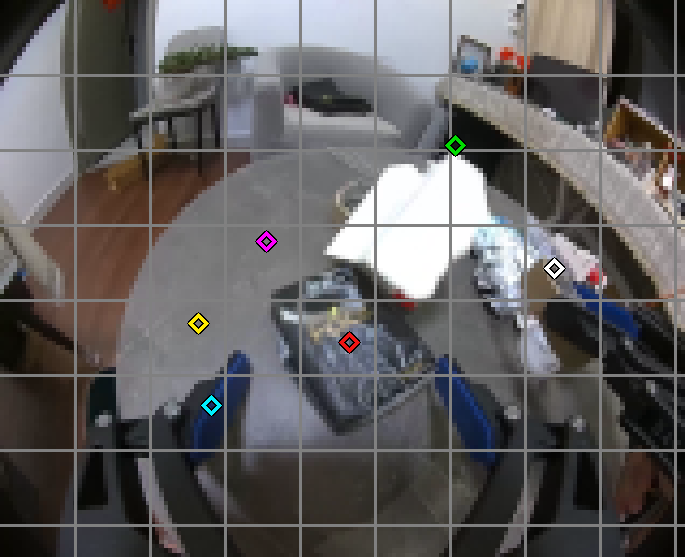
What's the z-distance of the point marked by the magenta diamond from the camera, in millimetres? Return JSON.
{"estimate_mm": 174}
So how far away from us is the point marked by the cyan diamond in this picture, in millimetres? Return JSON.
{"estimate_mm": 74}
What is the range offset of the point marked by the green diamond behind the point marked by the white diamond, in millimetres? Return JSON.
{"estimate_mm": 1151}
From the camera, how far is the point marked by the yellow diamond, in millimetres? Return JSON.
{"estimate_mm": 127}
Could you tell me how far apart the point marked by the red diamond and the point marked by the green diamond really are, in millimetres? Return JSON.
{"estimate_mm": 1561}
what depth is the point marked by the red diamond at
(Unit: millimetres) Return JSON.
{"estimate_mm": 112}
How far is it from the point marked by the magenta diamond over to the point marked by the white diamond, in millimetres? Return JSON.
{"estimate_mm": 182}
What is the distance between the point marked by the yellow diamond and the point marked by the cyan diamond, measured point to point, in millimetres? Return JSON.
{"estimate_mm": 67}
